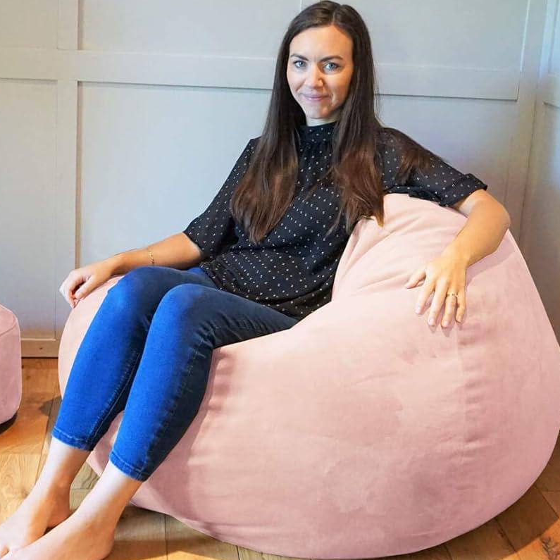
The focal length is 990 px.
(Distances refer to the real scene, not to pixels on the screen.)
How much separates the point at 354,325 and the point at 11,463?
91 centimetres

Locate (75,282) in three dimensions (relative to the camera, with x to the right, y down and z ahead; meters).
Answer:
(-0.45, 0.00, 2.17)

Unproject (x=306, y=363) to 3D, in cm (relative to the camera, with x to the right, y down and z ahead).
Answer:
(5, 15, 180)

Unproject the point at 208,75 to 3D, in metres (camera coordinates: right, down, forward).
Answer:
(-0.20, -0.56, 2.71)

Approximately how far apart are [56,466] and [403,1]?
5.19 ft

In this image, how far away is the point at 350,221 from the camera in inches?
83.3

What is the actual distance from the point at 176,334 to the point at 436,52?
138 cm

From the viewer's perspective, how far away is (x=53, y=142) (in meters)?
2.74

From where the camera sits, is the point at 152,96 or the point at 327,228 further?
the point at 152,96

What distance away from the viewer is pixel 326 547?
1866 mm

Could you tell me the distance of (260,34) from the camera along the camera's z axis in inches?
106

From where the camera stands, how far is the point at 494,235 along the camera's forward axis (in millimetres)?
1997

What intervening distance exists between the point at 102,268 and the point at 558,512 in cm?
114

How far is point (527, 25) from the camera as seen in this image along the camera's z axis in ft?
9.11

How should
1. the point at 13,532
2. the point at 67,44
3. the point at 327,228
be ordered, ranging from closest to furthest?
the point at 13,532 → the point at 327,228 → the point at 67,44

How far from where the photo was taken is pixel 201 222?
237cm

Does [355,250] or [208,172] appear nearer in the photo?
[355,250]

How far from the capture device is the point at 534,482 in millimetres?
2297

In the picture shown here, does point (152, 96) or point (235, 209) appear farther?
point (152, 96)

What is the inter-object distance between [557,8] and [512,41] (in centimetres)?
14

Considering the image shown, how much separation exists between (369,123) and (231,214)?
392 mm

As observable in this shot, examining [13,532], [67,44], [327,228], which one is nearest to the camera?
[13,532]

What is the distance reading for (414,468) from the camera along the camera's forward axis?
1.80 metres
